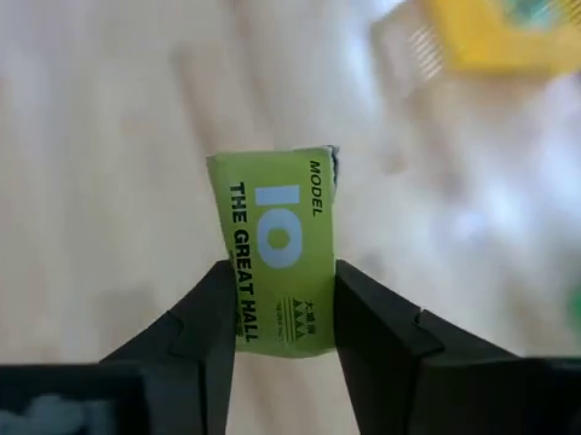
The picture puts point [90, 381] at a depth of 32 mm.
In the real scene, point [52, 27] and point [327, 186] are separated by 209 mm, point to point.
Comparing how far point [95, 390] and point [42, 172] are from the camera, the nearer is point [95, 390].
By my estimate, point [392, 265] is 244 mm from the camera.
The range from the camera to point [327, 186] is 88 mm.
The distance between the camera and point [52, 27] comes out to 206 mm.
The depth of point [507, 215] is 297 mm.
